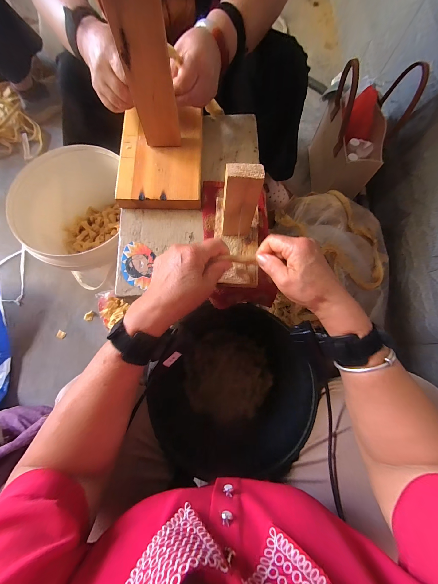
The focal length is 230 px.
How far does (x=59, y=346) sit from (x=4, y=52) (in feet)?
3.209

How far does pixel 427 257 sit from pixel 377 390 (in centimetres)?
63.5

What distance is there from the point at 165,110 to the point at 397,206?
2.626ft

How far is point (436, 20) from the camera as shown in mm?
618

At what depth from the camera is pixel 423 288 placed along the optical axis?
0.672 m

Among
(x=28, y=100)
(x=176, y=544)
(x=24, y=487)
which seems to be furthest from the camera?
(x=28, y=100)

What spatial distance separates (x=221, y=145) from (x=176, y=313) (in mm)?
353

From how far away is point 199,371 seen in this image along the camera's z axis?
666 millimetres

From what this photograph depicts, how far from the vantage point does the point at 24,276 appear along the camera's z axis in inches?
32.43

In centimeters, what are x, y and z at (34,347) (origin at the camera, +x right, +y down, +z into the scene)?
(-62.7, 18.8, 77.0)

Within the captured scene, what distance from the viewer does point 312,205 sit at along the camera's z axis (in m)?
0.679

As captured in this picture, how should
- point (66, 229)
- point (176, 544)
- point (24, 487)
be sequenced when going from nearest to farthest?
point (176, 544), point (24, 487), point (66, 229)

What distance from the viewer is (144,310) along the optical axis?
247 mm

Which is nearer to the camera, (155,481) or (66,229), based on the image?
(155,481)

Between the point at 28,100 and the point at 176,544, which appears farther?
the point at 28,100

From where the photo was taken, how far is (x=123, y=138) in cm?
40.1

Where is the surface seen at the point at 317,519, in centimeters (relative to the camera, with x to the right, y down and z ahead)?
(9.4, 21.8, 21.7)

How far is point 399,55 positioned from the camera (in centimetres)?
75.4

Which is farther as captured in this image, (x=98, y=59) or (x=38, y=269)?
(x=38, y=269)

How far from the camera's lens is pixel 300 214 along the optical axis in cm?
66.8

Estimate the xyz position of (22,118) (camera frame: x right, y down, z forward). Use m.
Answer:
(-0.837, -0.736, 0.965)

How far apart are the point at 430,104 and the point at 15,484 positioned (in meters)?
1.158

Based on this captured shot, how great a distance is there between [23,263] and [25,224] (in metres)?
0.400
